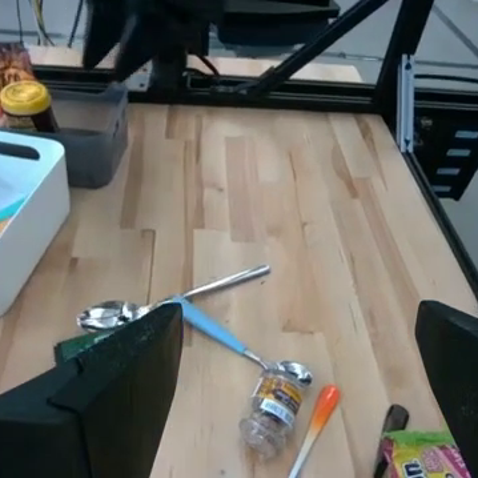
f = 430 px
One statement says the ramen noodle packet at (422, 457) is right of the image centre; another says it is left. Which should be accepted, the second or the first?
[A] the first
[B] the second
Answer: A
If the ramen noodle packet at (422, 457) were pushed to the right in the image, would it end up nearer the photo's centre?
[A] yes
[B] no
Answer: B
